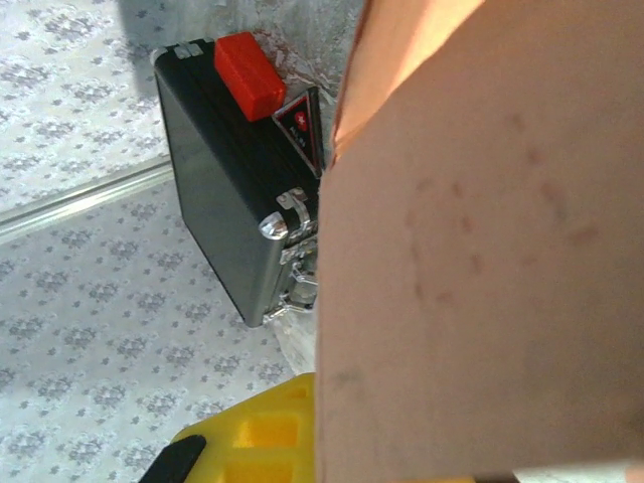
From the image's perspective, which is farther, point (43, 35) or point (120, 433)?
point (120, 433)

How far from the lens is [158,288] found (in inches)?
29.78

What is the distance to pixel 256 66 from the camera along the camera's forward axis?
0.301 m

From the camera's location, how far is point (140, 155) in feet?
2.492

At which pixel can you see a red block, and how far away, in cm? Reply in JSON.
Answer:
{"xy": [247, 72], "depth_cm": 29.7}

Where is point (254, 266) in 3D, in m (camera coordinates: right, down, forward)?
(-0.064, 0.022, 0.361)

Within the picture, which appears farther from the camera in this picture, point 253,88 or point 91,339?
point 91,339

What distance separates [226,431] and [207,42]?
0.363 metres

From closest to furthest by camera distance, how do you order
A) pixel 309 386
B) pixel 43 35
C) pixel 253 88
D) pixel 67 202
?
1. pixel 309 386
2. pixel 253 88
3. pixel 43 35
4. pixel 67 202

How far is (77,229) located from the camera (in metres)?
0.744

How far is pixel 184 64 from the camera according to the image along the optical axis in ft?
1.091

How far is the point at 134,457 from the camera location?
662mm

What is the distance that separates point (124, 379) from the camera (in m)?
0.692

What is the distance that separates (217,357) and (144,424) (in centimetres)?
16.3

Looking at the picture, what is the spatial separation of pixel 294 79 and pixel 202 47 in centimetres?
11.2

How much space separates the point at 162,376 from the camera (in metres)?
0.712

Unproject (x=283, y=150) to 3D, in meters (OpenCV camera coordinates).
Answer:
(-0.032, -0.073, 0.315)

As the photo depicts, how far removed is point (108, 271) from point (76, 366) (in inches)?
6.87
